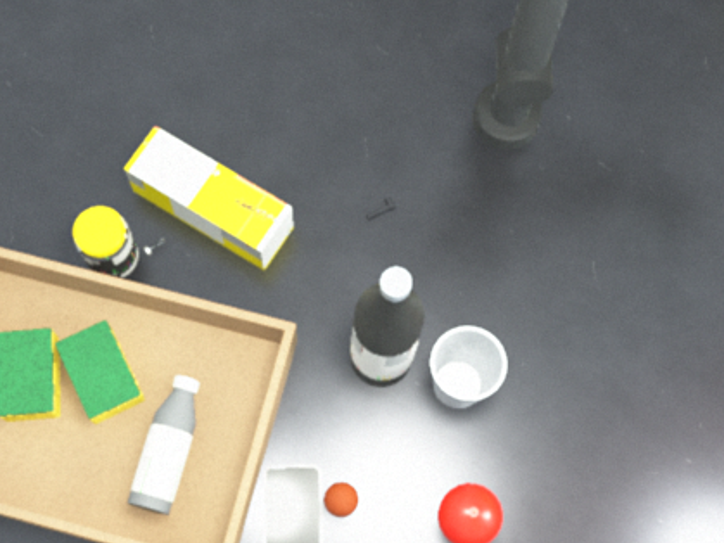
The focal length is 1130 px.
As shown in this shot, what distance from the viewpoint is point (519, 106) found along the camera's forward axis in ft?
4.636

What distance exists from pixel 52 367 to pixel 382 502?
42.7 cm

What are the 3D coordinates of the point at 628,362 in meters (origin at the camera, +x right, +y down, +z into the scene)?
(0.329, 0.113, 1.407)

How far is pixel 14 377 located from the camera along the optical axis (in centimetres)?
133.1

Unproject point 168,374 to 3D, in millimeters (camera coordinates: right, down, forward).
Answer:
(-238, 127, 1379)

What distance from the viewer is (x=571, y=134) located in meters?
1.503

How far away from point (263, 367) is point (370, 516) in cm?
22.4

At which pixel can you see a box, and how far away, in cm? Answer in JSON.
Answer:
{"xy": [209, 198], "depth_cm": 138.0}

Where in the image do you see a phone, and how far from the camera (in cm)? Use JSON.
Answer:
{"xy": [292, 526], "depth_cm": 132.0}

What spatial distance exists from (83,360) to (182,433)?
5.97 inches

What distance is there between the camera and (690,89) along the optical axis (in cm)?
152.9

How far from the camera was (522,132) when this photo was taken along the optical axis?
1463 millimetres

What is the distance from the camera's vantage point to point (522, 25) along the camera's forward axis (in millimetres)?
1250

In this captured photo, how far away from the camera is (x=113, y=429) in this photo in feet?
4.445

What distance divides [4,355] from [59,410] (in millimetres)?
93

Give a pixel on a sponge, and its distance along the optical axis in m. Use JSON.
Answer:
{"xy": [99, 372], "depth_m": 1.338}

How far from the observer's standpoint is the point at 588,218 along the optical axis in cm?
146.6
